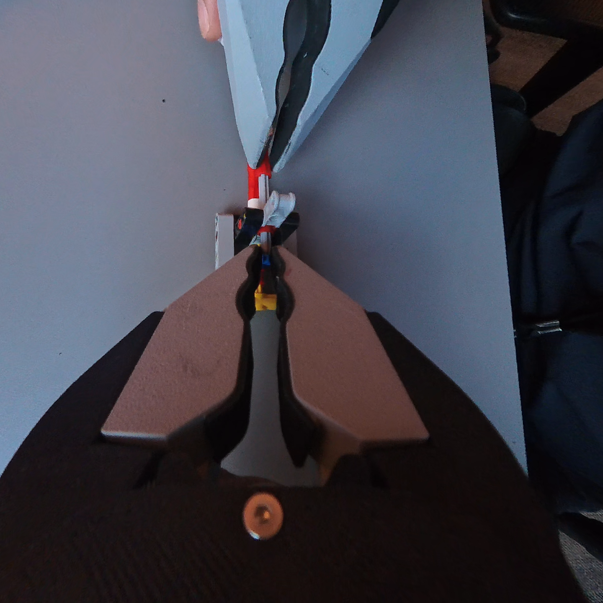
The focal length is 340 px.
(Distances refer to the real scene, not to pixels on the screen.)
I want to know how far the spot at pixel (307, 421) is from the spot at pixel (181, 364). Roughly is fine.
Approximately 3 centimetres

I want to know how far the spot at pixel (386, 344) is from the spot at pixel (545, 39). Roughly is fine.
Approximately 177 centimetres

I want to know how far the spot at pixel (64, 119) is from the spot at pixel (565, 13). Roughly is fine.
Approximately 41 centimetres

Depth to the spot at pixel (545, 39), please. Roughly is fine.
Approximately 129 centimetres

